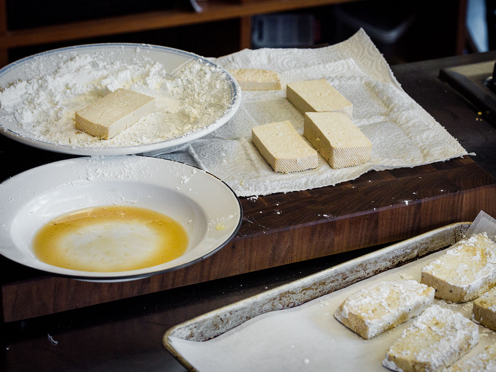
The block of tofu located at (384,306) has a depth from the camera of 67.3 cm.
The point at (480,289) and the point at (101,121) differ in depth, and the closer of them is the point at (480,289).
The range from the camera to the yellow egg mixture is 70.3 cm.
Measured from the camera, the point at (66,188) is 74.3 cm away.
